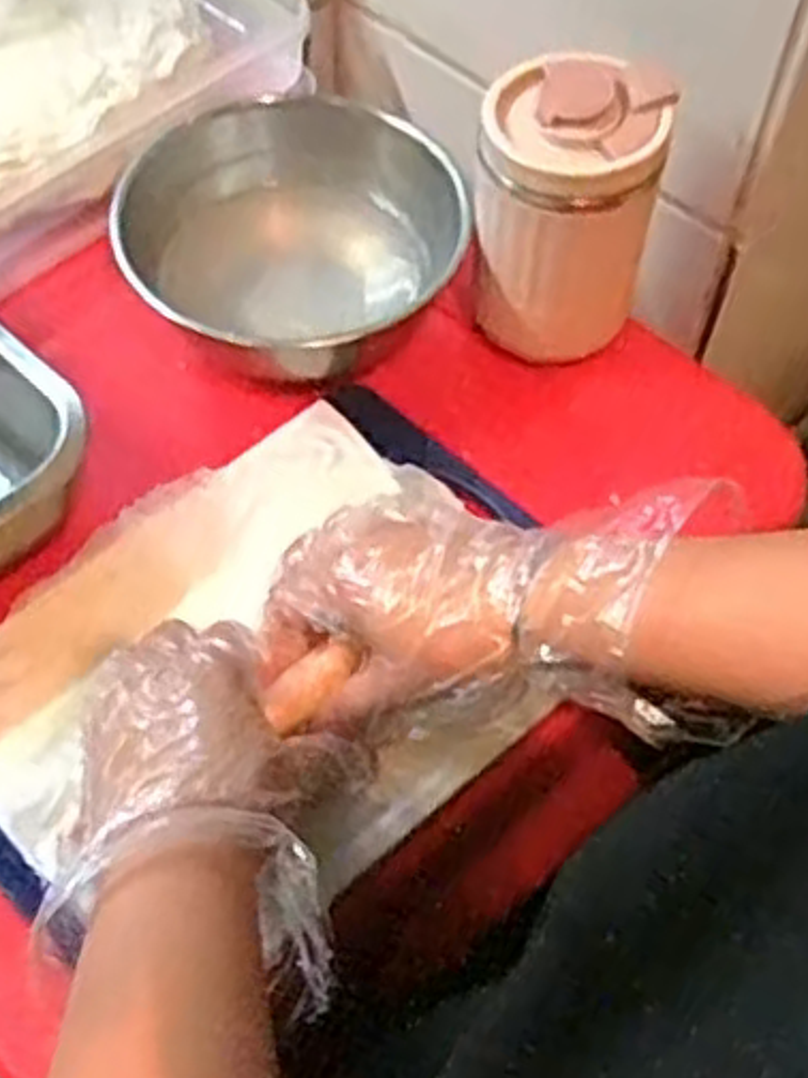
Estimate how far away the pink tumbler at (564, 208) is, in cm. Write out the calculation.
Edge pixels: (590, 53), (529, 365)
Actual span ≈ 15.3 cm
Span in pixels = sqrt((590 - 529)^2 + (365 - 53)^2) = 318 px
Focal length ≈ 1230 px
Distance = focal length * actual span / span in pixels = 1230 * 15.3 / 318 = 59.2 cm
